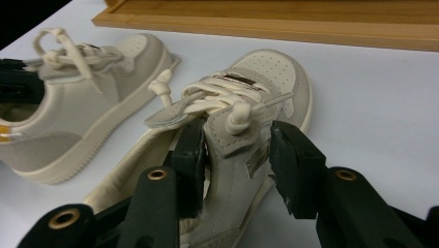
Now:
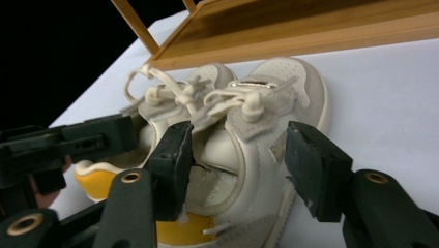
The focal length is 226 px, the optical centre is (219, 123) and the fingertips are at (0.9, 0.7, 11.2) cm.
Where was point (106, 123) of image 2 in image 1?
[29, 76]
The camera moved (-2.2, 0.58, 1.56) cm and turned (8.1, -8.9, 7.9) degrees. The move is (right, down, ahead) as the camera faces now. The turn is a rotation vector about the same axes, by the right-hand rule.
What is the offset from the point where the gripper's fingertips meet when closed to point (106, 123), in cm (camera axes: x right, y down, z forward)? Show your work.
Same point in image 1: (29, 76)
Lens distortion: small
Corrected for the turn = (29, 76) rotated by (-8.1, 8.9, -7.9) degrees = (82, 133)
Disparity in x = 82 - 106 = -24 px
Pixels from centre = 82 - 219 = -137 px
Depth = (focal length * move right - pixels from centre * move ahead) / disparity = (226 * (-2.2) - (-137) * 1.56) / (-24) = (-497.2 - (-213.72)) / (-24) = -283.48 / (-24) = 11.8 cm
Right of the camera = (x - centre x) * depth / focal length = (106 - 219) * 11.8 / 226 = -5.9 cm
Down from the camera = (y - centre y) * depth / focal length = (123 - 123) * 11.8 / 226 = 0.0 cm
From the fingertips = (right, down, depth) - fingertips = (-5.9, 0.0, 11.8) - (0.9, 0.7, 11.2) = (-6.8, -0.7, 0.6) cm
Would closing now pinch that exact spot? no
